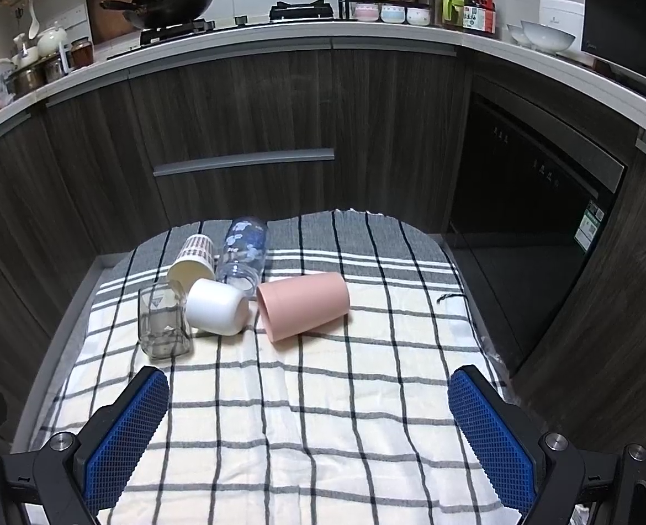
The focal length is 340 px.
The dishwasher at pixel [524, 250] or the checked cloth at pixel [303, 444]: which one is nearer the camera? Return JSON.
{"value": "checked cloth"}

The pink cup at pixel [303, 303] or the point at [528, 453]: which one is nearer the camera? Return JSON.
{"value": "point at [528, 453]"}

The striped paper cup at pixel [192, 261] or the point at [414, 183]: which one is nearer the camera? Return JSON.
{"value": "striped paper cup at pixel [192, 261]"}

